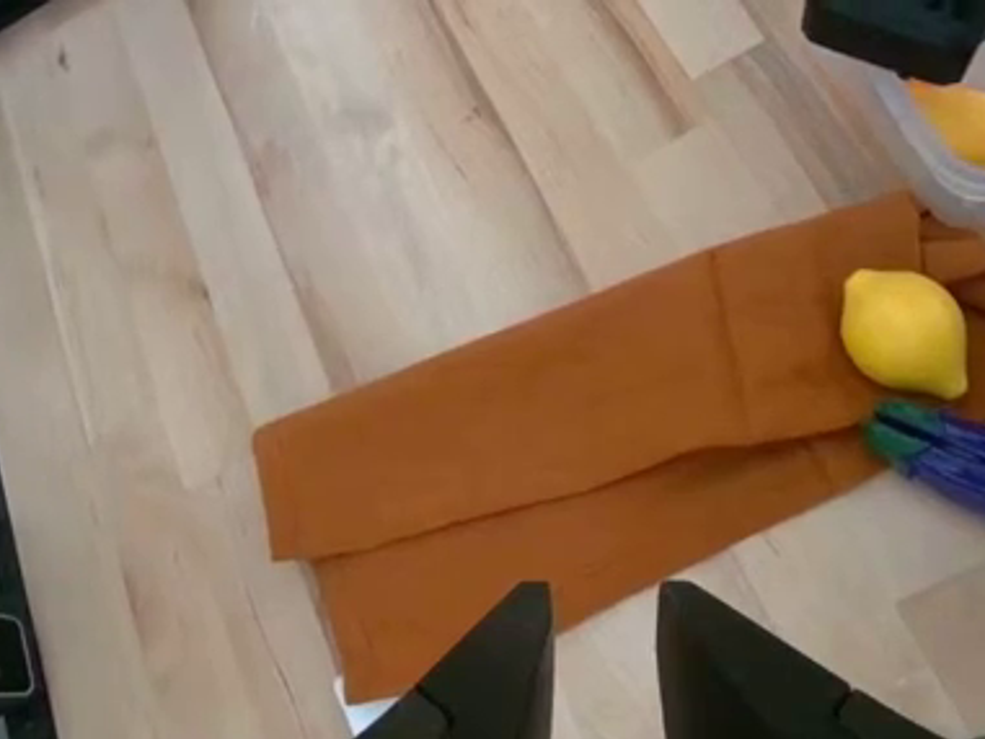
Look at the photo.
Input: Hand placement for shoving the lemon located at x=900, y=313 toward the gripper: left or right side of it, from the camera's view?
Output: right
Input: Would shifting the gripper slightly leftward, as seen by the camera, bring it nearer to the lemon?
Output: no
